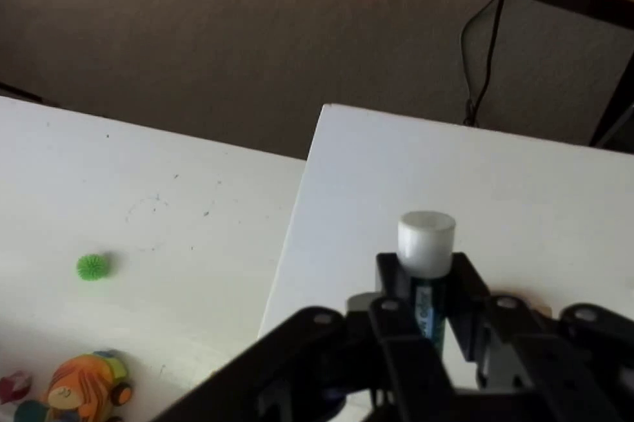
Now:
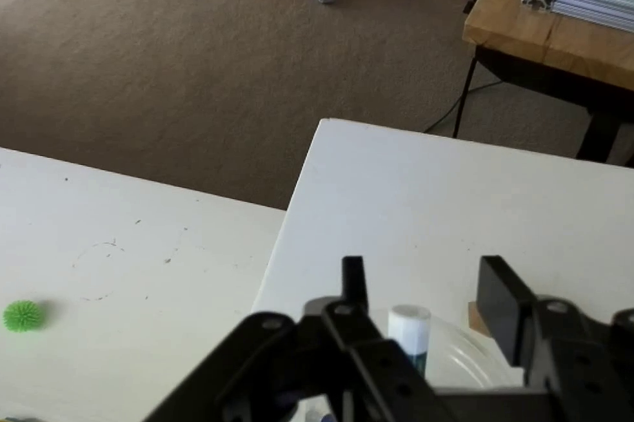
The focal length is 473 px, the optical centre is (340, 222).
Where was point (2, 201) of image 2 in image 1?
[55, 161]
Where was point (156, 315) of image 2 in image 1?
[201, 264]
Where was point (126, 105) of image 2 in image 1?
[155, 15]
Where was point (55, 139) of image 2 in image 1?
[93, 58]
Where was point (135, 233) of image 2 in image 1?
[174, 188]
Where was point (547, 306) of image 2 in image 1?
on the gripper
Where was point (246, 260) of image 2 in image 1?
[276, 212]
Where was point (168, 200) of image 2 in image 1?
[199, 154]
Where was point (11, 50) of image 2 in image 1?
out of view
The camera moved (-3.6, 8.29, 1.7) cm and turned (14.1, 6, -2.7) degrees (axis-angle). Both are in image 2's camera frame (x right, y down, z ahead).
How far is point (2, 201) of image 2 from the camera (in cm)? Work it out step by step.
Same point in image 1: (55, 161)
Lens distortion: small
With the camera's turn undone = (55, 161) rotated by (-14.1, -6, 2.7) degrees = (-15, 262)
Disparity in y = 262 - 201 = 61 px
Pixels from centre = 262 - 222 = 40 px
Depth = (focal length * move down - pixels from centre * move ahead) / disparity = (473 * 8.29 - 40 * 1.7) / 61 = (3921.17 - 68) / 61 = 3853.17 / 61 = 63.2 cm
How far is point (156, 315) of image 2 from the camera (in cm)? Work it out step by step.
Same point in image 1: (201, 264)
Lens distortion: small
With the camera's turn undone = (201, 264) rotated by (-14.1, -6, 2.7) degrees = (131, 382)
Disparity in y = 382 - 315 = 67 px
Pixels from centre = 382 - 222 = 160 px
Depth = (focal length * move down - pixels from centre * move ahead) / disparity = (473 * 8.29 - 160 * 1.7) / 67 = (3921.17 - 272) / 67 = 3649.17 / 67 = 54.5 cm
